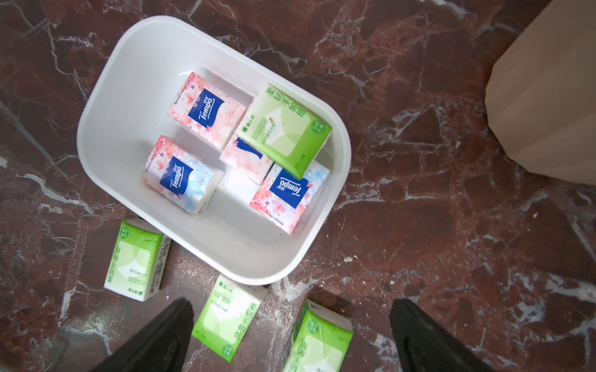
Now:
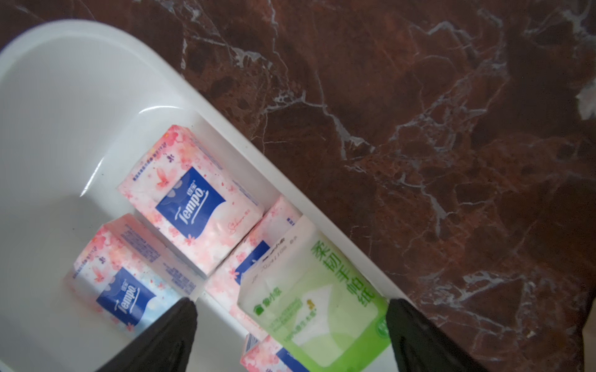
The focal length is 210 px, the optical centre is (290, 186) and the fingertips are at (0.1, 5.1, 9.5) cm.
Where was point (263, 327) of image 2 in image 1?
[248, 138]
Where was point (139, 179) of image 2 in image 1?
[178, 102]
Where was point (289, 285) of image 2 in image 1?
[258, 112]
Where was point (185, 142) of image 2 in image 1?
[199, 78]
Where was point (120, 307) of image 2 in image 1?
[173, 184]
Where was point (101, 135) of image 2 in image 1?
[155, 96]
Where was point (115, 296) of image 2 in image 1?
[170, 176]
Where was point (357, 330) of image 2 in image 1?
[301, 130]
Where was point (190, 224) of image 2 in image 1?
[207, 119]
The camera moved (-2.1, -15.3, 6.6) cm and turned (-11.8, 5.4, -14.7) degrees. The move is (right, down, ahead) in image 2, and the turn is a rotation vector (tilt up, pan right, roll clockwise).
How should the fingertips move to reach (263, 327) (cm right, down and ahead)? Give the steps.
Same point in image 1: (248, 138)
Lens distortion: small
Without the rotation = (248, 138) rotated by (11.8, -5.4, 14.7) degrees = (244, 75)
Parallax in y = 75 - 327 = -252 px
Pixels from centre = 75 - 186 = -111 px
Depth = (focal length · move down - pixels from centre · move ahead) / parallax = (210 · (-15.3) - (-111) · 6.6) / (-252) = (-3213 - (-732.6)) / (-252) = -2480.4 / (-252) = 9.8 cm
Right of the camera ≈ -1.3 cm
Down from the camera ≈ 6.2 cm
Offset = (right, down, depth) - fingertips = (-1.3, 6.2, 9.8) - (0.1, 5.1, 9.5) = (-1.4, 1.1, 0.3) cm
Between the fingers? maybe
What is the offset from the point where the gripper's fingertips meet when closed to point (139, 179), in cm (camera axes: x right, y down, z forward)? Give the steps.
Same point in image 1: (178, 102)
Lens distortion: small
Without the rotation = (178, 102) rotated by (11.8, -5.4, 14.7) degrees = (170, 5)
Parallax in y = 5 - 179 = -174 px
Pixels from centre = 5 - 186 = -181 px
Depth = (focal length · move down - pixels from centre · move ahead) / parallax = (210 · (-15.3) - (-181) · 6.6) / (-174) = (-3213 - (-1194.6)) / (-174) = -2018.4 / (-174) = 11.6 cm
Right of the camera = (x - centre x) · depth / focal length = (139 - 290) · 11.6 / 210 = -8.3 cm
Down from the camera = (y - centre y) · depth / focal length = (179 - 186) · 11.6 / 210 = -0.4 cm
Offset = (right, down, depth) - fingertips = (-8.3, -0.4, 11.6) - (0.1, 5.1, 9.5) = (-8.4, -5.5, 2.1) cm
Between the fingers? no
